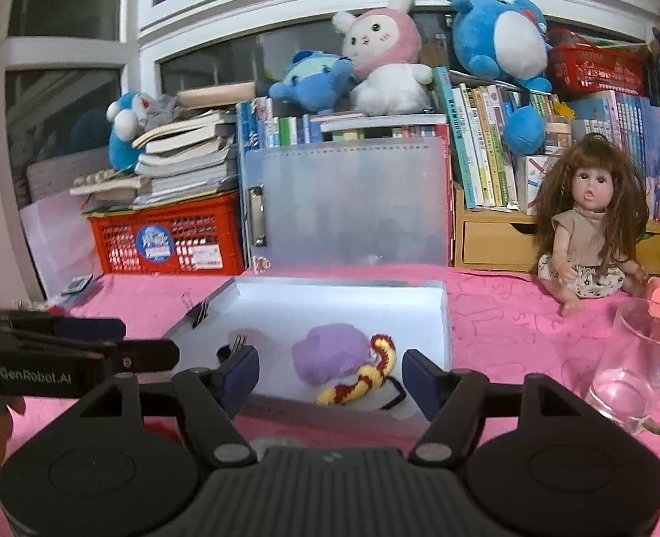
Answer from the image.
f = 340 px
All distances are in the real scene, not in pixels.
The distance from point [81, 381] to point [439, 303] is 40 cm.
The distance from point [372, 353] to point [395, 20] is 57 cm.
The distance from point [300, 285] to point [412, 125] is 30 cm.
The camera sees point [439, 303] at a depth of 42 cm.
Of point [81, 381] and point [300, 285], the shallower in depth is point [81, 381].
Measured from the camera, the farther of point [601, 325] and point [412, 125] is point [412, 125].
